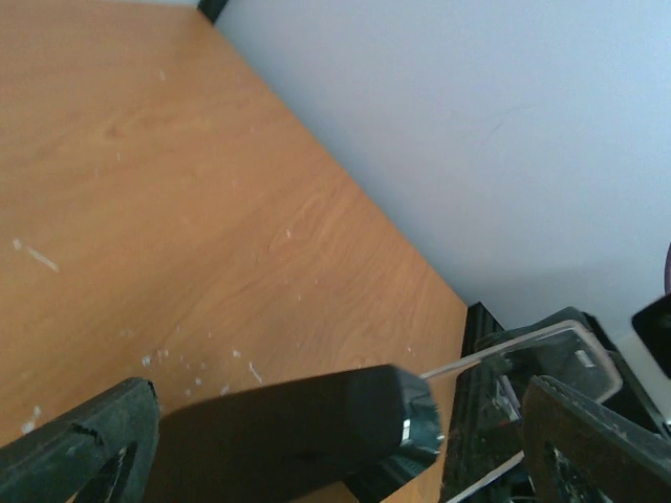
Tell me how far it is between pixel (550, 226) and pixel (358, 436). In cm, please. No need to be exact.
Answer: The distance separating pixel (550, 226) and pixel (358, 436) is roughly 62 cm.
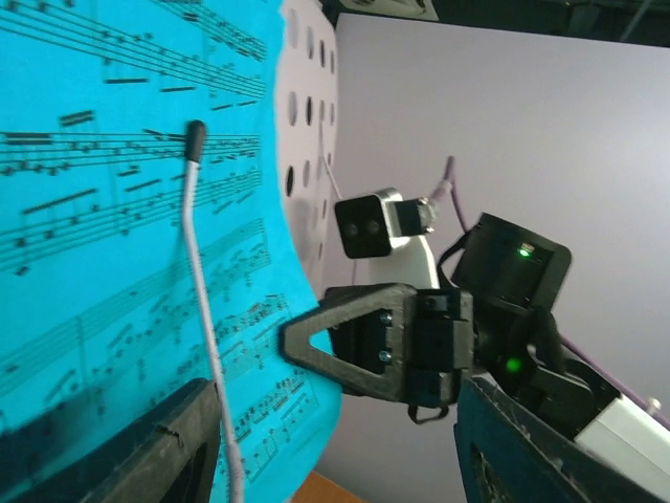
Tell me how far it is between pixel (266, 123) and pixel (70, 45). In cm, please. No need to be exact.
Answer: The distance separating pixel (266, 123) and pixel (70, 45) is roughly 11 cm.
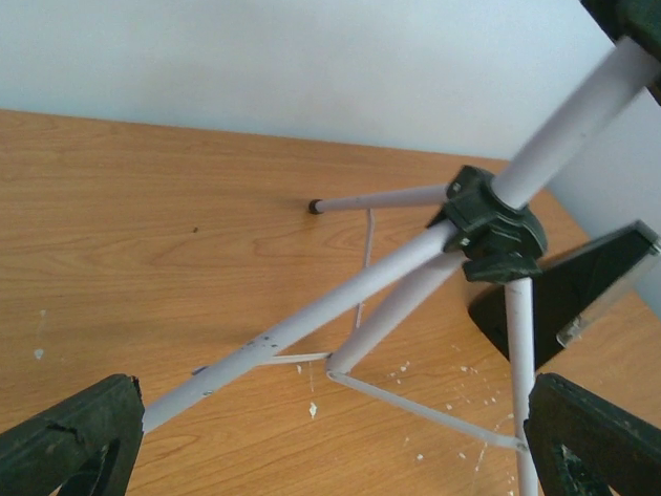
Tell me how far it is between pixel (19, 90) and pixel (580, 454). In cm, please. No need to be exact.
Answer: The distance separating pixel (19, 90) and pixel (580, 454) is roughly 56 cm.
